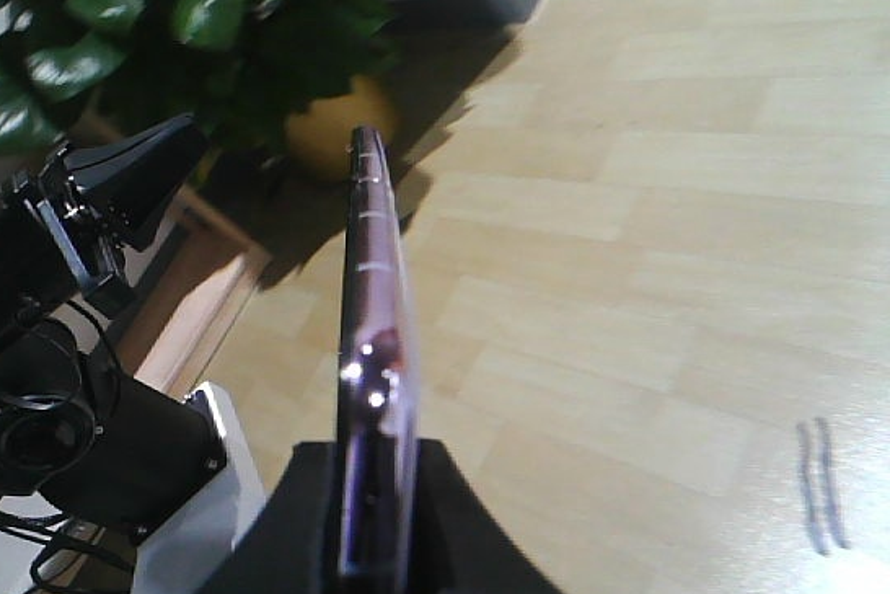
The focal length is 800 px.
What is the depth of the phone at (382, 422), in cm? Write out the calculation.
Physical size: about 1.1 cm
Edges: (337, 422), (415, 423)
Size in pixels = sqrt((415 - 337)^2 + (423 - 422)^2) = 78 px
Depth = focal length * physical size / size in pixels = 800 * 1.1 / 78 = 11.3 cm
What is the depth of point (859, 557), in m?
0.878
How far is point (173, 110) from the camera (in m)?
1.551
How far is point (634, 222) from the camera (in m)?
1.463
